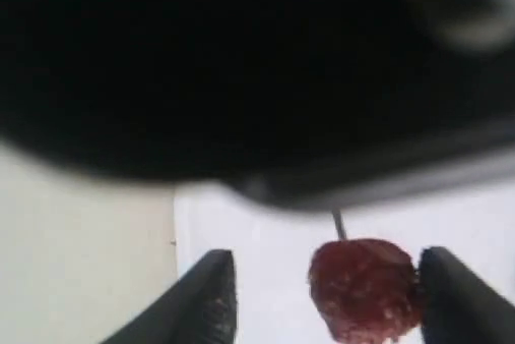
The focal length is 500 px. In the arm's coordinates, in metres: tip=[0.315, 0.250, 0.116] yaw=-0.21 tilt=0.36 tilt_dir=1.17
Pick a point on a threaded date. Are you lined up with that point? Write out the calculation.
Threaded date: pixel (365, 289)
Going straight down, the gripper lands at: (327, 279)
Gap right in the image ≈ 0.009 m
Gap up in the image ≈ -0.001 m
Image right, in the arm's axes = (cos(yaw), sin(yaw)) = (cos(-0.21), sin(-0.21)) = (0.978, -0.208)
Image up, in the arm's axes = (-sin(yaw), cos(yaw)) = (0.208, 0.978)
Move = gap right × image right + gap up × image up = 0.009 × (0.978, -0.208) + (-0.001) × (0.208, 0.978) = (0.009, -0.003) m
New position = tip + move = (0.315, 0.250) + (0.009, -0.003) = (0.324, 0.247) m
Length of the move = √(0.009² + (-0.003)²) = 0.009 m
Lined up (within 0.02 m)? 0.009 < 0.02, so yes
